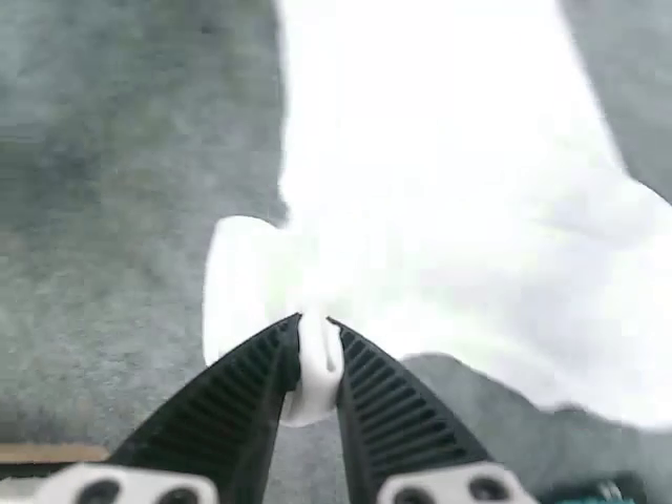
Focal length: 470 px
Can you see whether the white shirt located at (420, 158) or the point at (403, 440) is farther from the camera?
The white shirt located at (420, 158)
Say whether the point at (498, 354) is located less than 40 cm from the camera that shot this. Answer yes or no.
Yes
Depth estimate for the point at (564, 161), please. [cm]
23 cm
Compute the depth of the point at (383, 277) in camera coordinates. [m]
0.23 m
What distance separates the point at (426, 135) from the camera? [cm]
22 cm
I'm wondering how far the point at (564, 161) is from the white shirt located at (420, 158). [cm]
7 cm
